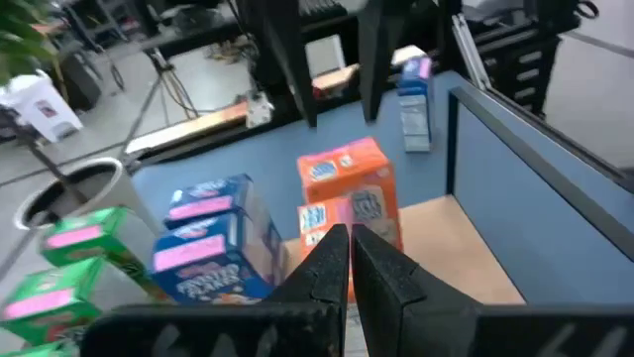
Could you estimate how far the spot at [150, 38] is from the camera? [metres] Format: JSON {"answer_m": 0.980}
Give me the range from the camera to the spot at [231, 122]. [metres] Format: JSON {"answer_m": 0.701}
Estimate the camera's range to the spot at [612, 210]. [metres] Format: JSON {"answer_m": 0.345}
Work out how far the spot at [268, 17] is from the camera's viewpoint. [metres] Format: JSON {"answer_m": 0.149}
So how far away from us is the spot at [192, 79] in this picture? [metres] Format: JSON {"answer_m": 3.548}
Need the farther of the spot at [234, 127] and the spot at [288, 206] from the camera. Format: JSON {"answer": "spot at [234, 127]"}
